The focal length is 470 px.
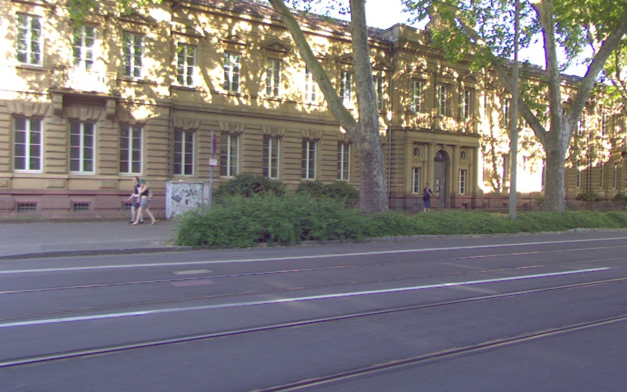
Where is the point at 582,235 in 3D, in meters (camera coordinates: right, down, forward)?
(9.12, 1.30, 16.97)

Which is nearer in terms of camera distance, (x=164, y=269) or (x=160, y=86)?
(x=164, y=269)

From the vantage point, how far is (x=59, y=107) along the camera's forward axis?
1945 cm

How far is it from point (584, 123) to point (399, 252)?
39.0m

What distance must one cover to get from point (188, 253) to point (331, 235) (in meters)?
5.07

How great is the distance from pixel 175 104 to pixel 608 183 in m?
39.8

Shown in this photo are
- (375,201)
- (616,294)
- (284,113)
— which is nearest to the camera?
(616,294)

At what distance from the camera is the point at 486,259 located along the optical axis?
10.4 meters

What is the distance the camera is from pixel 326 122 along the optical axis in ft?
91.8

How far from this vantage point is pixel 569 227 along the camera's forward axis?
2072 centimetres

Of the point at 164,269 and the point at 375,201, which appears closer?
the point at 164,269

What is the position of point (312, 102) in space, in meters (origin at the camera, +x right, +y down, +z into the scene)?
(-0.13, -5.20, 27.35)

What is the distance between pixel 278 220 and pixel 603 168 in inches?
1620

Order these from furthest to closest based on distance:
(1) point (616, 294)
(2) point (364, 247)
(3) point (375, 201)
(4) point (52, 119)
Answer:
(4) point (52, 119) > (3) point (375, 201) > (2) point (364, 247) > (1) point (616, 294)

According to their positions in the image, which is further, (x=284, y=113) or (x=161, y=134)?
(x=284, y=113)

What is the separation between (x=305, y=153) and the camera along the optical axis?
27.6 m

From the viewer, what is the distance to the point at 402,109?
30.4 meters

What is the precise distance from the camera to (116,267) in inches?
321

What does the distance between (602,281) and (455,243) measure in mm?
5437

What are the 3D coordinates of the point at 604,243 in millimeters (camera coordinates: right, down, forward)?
(8405, 1324, 14511)

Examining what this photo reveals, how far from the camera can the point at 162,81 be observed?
2197cm

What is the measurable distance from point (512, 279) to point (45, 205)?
18.5 meters

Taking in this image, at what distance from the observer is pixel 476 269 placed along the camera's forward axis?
30.6 ft
